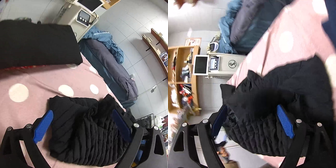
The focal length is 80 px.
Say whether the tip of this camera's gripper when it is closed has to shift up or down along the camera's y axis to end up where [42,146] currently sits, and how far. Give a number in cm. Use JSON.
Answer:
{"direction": "down", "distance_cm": 15.5}

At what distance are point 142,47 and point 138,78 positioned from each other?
70.4 centimetres

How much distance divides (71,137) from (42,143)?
0.100 m

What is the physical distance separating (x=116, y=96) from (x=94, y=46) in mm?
858

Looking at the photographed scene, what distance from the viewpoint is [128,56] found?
59.27 inches

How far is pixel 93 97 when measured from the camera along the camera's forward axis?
45.6 cm

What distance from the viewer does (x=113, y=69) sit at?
104.7cm

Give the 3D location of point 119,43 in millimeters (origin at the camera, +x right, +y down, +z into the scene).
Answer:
(849, -978, 1607)

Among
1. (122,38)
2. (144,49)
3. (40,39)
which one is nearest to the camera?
(40,39)

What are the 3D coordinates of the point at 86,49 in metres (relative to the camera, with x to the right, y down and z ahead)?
(0.054, -0.599, 1.291)

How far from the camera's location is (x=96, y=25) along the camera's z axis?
1948mm

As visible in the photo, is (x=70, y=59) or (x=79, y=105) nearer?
(x=79, y=105)

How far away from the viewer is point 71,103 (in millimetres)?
280

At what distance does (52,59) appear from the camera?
12.20 inches

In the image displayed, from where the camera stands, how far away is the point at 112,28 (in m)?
1.651

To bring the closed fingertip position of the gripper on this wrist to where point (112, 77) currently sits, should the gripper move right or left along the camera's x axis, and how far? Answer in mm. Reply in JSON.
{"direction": "right", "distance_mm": 399}

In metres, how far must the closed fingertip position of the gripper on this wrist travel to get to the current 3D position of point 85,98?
0.238

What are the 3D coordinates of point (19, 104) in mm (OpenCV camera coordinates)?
(-215, 66, 191)

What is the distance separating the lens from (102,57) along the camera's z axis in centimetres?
113.2

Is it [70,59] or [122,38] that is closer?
[70,59]

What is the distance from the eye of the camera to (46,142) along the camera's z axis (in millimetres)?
178

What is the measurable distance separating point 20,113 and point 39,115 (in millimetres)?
69

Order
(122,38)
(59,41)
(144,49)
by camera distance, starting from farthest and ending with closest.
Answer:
(122,38) → (144,49) → (59,41)

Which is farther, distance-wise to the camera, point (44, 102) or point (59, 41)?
point (59, 41)

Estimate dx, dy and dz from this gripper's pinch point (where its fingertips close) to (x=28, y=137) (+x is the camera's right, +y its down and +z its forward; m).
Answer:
(-0.051, 0.011, -0.081)

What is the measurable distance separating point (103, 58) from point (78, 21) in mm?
643

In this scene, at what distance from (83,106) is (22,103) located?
0.234m
